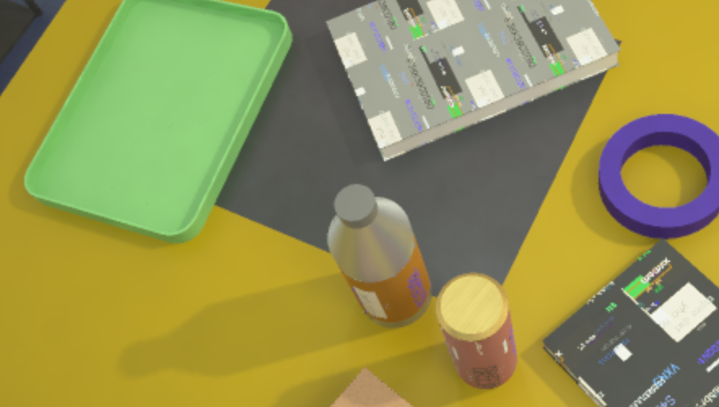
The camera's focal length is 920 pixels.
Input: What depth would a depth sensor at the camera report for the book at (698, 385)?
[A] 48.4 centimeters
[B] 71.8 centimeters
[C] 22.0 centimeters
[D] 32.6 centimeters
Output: B
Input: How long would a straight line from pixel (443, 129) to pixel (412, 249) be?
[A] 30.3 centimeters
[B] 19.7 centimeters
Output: B
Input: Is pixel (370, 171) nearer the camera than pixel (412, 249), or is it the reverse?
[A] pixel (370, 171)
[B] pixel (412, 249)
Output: B
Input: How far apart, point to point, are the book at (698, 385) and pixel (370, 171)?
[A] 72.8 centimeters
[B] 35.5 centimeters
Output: B
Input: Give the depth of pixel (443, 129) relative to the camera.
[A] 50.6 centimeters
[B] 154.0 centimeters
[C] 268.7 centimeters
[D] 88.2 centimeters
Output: D
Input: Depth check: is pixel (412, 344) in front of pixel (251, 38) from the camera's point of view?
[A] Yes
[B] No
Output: A
